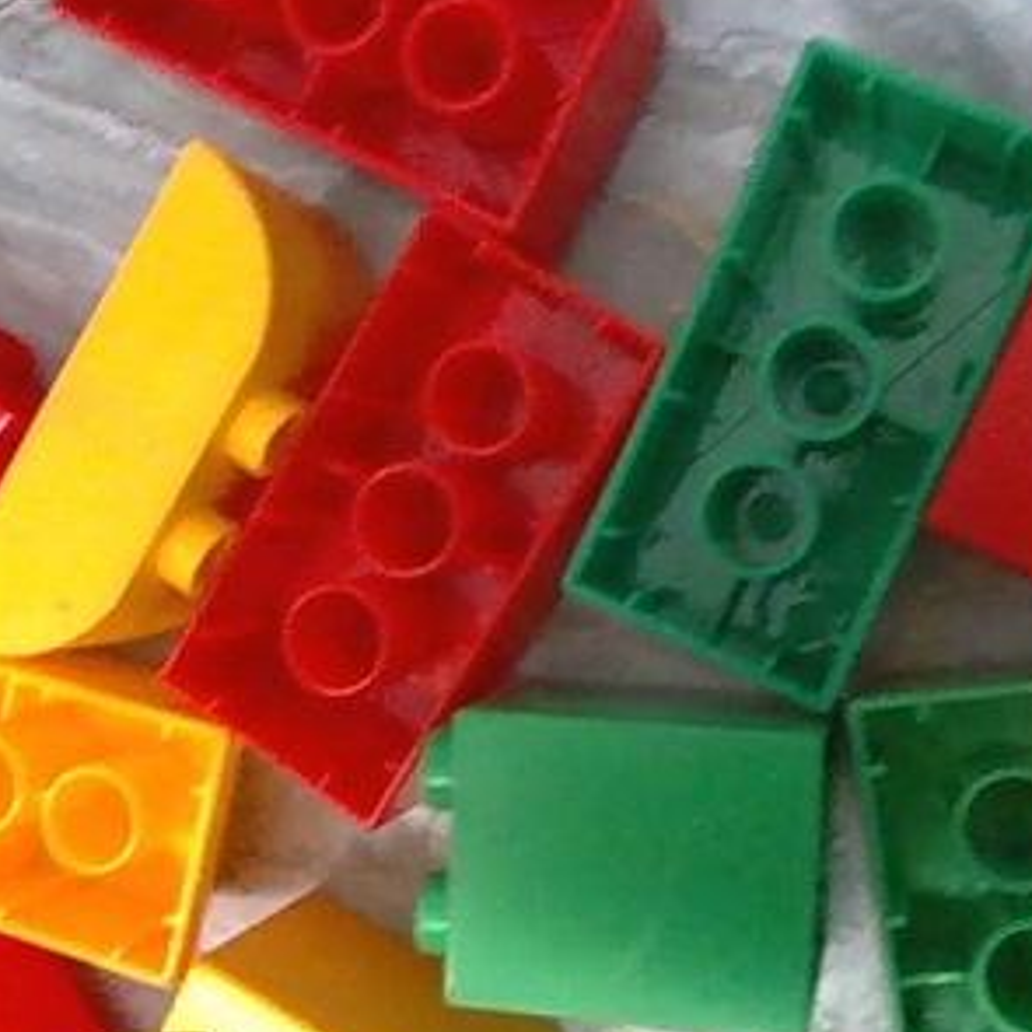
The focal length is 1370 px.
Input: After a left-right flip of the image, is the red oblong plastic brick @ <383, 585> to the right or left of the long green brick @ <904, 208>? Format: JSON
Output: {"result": "right"}
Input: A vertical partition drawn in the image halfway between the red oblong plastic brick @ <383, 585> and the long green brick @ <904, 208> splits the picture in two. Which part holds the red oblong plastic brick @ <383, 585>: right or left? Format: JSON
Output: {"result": "left"}
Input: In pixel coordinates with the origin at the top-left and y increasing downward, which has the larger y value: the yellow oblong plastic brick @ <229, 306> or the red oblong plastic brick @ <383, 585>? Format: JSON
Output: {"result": "the red oblong plastic brick"}
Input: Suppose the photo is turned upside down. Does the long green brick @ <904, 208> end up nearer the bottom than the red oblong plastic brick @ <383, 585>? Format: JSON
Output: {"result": "yes"}
